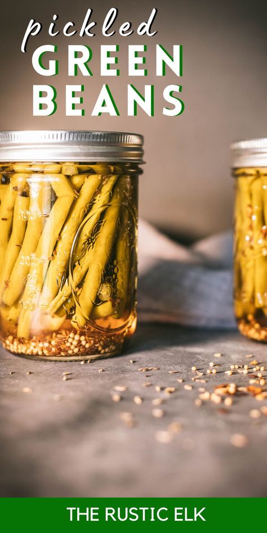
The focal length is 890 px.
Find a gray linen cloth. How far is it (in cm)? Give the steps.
Location: (185, 279)
Edge pixels: (138, 249), (233, 315)
Span in pixels = sqrt((233 - 138)^2 + (315 - 249)^2) = 116 px
True span: about 8.3 cm
Distance from the camera = focal length * true span / span in pixels = 890 * 8.3 / 116 = 63.7 cm
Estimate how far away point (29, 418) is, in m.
0.461
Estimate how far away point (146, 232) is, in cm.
69.3
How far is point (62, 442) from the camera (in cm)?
43.9
